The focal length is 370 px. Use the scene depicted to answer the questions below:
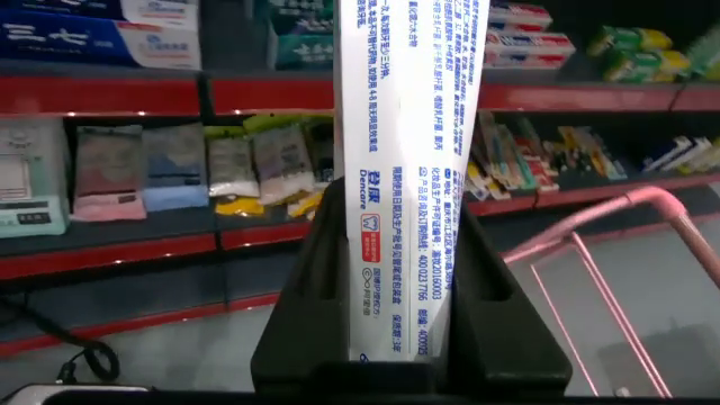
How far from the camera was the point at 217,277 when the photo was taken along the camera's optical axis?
1088 millimetres

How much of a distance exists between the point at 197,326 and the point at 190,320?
0.029 metres

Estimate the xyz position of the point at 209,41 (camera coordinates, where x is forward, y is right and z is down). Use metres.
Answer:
(0.433, -0.165, -0.192)

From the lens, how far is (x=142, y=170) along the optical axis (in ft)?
2.411

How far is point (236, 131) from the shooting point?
868 mm

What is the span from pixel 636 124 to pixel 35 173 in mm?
1702

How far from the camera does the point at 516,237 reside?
1.366 meters

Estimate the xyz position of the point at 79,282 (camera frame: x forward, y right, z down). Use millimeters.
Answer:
(1003, -730, 208)

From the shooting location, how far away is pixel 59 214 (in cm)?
66.3

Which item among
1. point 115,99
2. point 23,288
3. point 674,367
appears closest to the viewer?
point 115,99

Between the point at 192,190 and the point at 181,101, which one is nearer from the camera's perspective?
the point at 181,101

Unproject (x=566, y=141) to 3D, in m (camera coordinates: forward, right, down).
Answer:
(1.172, 0.689, -0.206)

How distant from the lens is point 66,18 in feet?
1.113

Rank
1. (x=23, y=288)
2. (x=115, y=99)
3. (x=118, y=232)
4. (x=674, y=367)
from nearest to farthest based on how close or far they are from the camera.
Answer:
(x=115, y=99) < (x=118, y=232) < (x=23, y=288) < (x=674, y=367)

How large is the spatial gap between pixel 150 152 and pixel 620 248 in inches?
74.56

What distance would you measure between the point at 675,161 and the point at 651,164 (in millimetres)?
78

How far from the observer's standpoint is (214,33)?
44.3 centimetres

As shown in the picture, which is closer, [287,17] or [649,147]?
[287,17]

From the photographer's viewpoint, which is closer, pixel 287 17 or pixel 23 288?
pixel 287 17

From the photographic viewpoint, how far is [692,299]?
1.642m

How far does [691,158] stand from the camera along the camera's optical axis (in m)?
1.148

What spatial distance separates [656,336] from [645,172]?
2.636 ft

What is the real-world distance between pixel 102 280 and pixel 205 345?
33.3 centimetres
